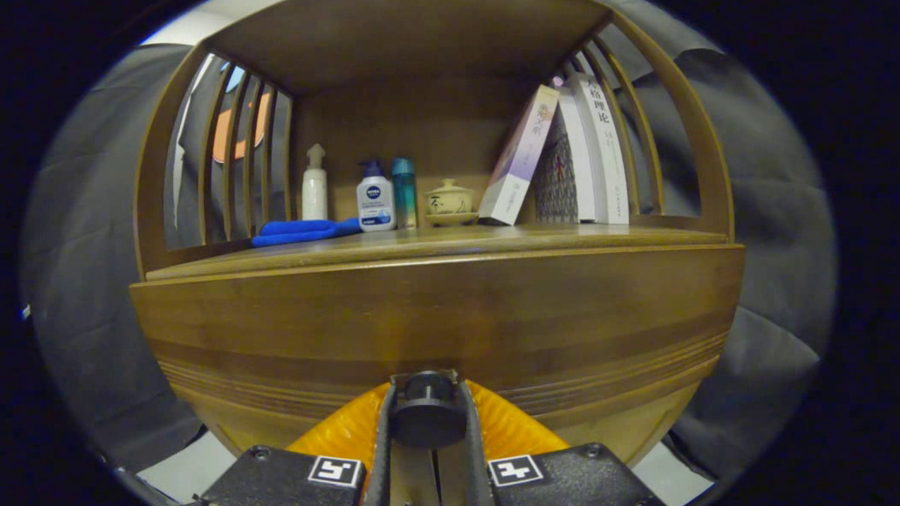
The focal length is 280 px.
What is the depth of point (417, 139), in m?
0.446
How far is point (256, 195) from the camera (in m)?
0.372
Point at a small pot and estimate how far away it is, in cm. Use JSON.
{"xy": [448, 199], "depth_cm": 40.1}
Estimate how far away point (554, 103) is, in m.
0.270
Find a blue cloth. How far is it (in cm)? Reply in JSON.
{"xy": [292, 231], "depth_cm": 35.5}
